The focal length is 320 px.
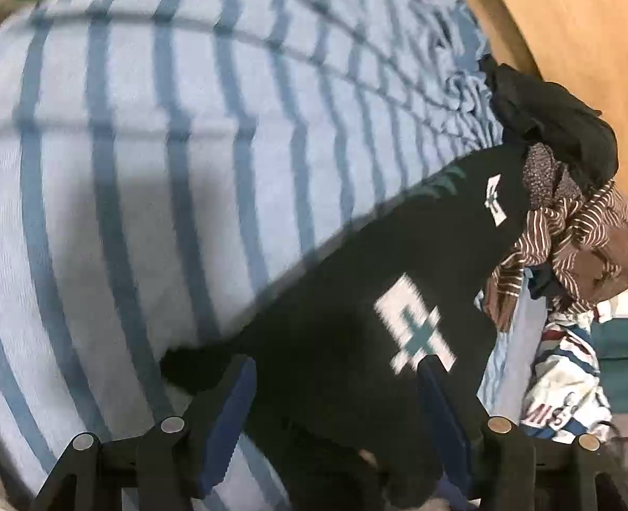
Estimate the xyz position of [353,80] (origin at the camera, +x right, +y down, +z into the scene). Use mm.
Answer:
(32, -153, 252)

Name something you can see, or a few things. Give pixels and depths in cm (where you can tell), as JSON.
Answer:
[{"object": "wooden headboard", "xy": [577, 21]}, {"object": "blue-striped bed sheet", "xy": [130, 153], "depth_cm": 14.5}, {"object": "dark garment", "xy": [340, 295], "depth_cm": 17.9}]

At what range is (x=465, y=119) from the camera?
0.381 meters

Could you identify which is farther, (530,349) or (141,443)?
(530,349)

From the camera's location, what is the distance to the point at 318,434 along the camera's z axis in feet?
0.511

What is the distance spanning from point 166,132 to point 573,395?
2.927 feet

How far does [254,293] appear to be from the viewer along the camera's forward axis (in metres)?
0.197

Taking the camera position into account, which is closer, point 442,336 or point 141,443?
point 141,443

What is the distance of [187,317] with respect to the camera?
16.7 centimetres

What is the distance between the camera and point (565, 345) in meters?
0.608

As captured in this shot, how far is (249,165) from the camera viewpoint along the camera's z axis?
19.3cm

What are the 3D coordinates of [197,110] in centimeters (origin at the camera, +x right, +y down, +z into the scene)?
(-6.9, -8.5, 16.8)

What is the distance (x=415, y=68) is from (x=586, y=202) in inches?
17.61

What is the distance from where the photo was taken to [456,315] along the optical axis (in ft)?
0.698

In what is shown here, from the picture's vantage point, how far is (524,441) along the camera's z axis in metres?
0.057

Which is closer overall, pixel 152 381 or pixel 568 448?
pixel 568 448

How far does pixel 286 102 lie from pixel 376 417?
0.211 metres

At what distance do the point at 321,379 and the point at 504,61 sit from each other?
0.635m
